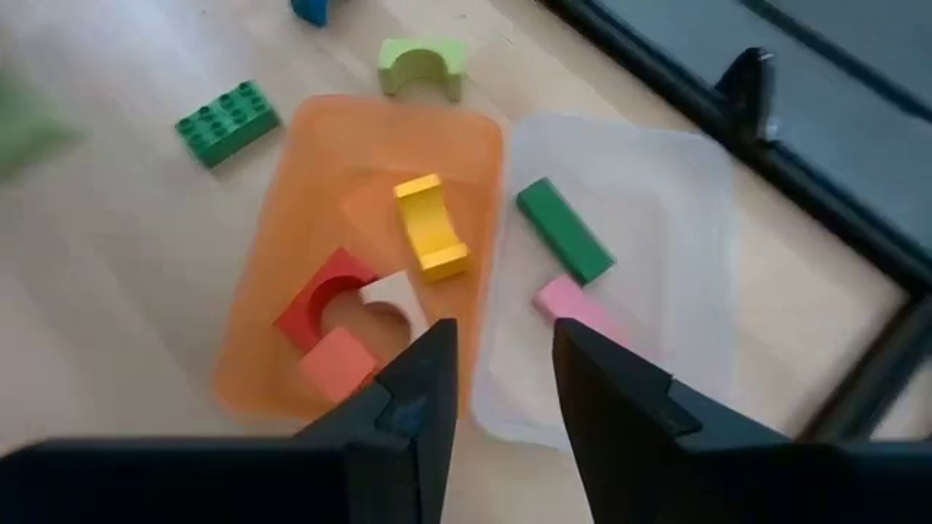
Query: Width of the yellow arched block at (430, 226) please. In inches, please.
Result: 1.2
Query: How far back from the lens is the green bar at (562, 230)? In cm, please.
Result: 31.8
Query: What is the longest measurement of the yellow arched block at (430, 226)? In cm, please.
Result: 6.6
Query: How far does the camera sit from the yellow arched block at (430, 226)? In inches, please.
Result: 12.1
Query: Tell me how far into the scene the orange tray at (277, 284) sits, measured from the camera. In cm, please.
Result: 29.3
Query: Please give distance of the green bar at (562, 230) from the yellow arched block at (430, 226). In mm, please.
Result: 89
